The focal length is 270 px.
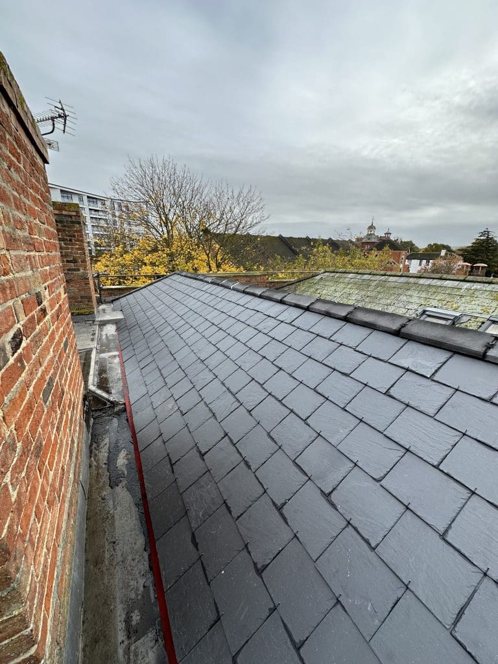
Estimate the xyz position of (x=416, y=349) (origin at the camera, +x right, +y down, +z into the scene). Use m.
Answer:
(1.28, 0.14, 2.09)

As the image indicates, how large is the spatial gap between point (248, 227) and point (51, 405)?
1981cm

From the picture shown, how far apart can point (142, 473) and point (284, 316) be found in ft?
7.45

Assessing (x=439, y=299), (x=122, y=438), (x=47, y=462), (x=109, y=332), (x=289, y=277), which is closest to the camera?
(x=47, y=462)

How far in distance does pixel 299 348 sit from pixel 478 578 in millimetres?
1907

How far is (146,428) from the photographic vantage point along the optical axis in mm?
2914

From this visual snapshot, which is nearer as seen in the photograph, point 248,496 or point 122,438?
point 248,496

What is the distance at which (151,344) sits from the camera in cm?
498

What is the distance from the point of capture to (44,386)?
1.58 m

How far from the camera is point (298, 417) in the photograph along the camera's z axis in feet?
6.79

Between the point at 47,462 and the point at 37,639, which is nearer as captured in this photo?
the point at 37,639

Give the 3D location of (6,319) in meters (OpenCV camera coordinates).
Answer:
(-0.99, -0.05, 1.12)

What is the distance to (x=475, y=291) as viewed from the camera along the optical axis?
372 inches

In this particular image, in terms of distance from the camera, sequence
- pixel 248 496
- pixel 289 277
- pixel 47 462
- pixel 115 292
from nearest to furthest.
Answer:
1. pixel 47 462
2. pixel 248 496
3. pixel 115 292
4. pixel 289 277

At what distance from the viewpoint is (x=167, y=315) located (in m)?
6.02

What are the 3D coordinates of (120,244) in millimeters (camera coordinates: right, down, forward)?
(-8690, -5962, 18531)

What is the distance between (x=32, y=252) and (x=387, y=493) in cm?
237

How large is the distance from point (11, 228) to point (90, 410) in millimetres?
2855

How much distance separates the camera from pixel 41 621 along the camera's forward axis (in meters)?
1.08

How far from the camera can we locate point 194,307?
5.55 m

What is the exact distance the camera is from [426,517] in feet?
4.18

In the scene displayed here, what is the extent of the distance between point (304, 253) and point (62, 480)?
42.5m

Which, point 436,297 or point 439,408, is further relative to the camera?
point 436,297
